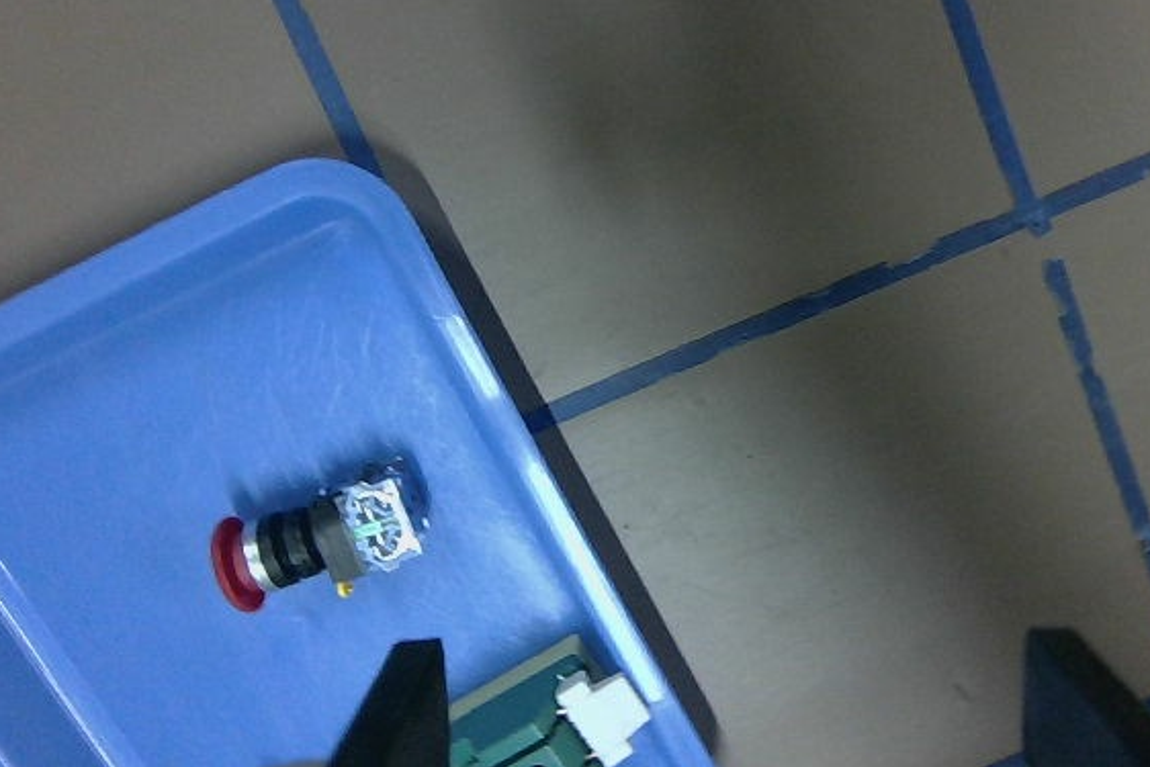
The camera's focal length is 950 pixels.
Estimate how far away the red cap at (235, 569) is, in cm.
37.2
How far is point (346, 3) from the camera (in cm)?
36.2
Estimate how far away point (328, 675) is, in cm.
41.0
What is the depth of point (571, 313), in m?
0.389
